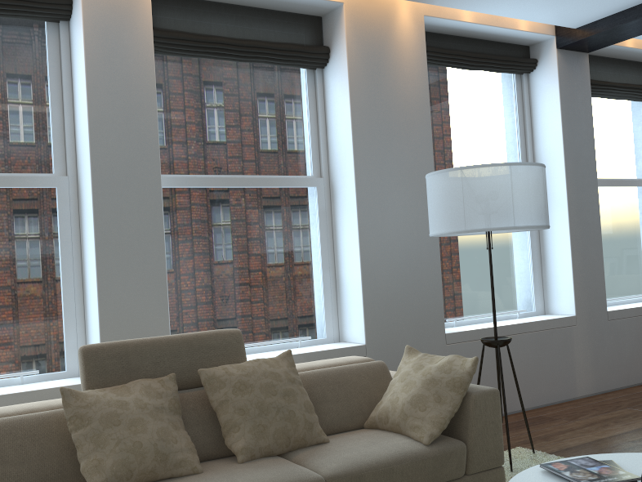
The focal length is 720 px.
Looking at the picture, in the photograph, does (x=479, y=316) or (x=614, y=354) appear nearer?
(x=479, y=316)

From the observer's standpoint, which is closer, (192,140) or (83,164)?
(83,164)

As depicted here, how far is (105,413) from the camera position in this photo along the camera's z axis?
3002 mm

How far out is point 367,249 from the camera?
4.92 m

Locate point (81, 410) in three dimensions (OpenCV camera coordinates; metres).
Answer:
(-0.99, 0.70, 3.00)

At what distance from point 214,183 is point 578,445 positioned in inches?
112

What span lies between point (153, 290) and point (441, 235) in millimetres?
1781

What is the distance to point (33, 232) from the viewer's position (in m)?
4.16

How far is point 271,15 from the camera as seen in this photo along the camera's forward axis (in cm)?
497

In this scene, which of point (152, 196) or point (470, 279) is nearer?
point (152, 196)

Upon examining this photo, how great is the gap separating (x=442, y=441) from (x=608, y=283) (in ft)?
13.0

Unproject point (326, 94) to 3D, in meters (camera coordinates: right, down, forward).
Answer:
(0.04, -1.05, 5.17)

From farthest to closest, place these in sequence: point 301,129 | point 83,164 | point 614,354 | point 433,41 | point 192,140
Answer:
point 614,354, point 433,41, point 301,129, point 192,140, point 83,164

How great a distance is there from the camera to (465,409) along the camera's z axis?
11.3ft

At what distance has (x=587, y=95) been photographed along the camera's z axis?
6164mm

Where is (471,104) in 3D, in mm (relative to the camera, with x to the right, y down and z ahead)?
(1246, -1131, 5979)

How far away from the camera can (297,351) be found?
4713 mm

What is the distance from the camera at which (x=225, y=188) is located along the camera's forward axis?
188 inches

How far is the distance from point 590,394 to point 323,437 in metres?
3.44

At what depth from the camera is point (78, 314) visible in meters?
4.25

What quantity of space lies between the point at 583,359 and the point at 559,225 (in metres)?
1.12

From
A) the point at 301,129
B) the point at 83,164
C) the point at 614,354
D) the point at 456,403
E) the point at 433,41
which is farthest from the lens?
the point at 614,354

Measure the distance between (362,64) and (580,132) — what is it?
222cm
